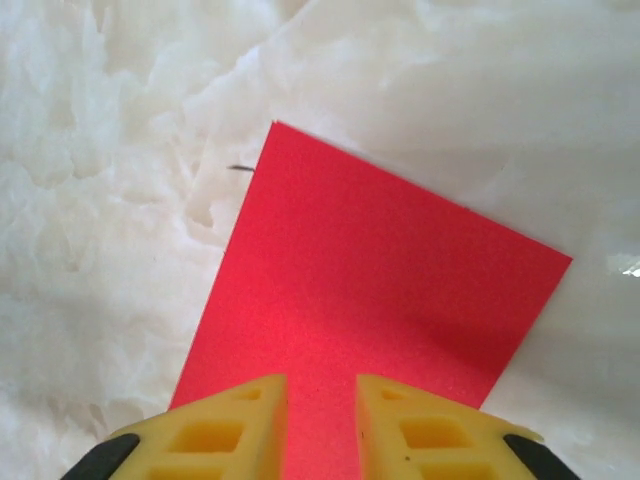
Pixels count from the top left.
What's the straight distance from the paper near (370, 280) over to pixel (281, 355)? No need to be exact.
43 mm
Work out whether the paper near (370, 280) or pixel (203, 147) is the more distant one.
pixel (203, 147)
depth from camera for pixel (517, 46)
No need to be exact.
98 mm
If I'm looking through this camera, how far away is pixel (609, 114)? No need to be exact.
91 mm
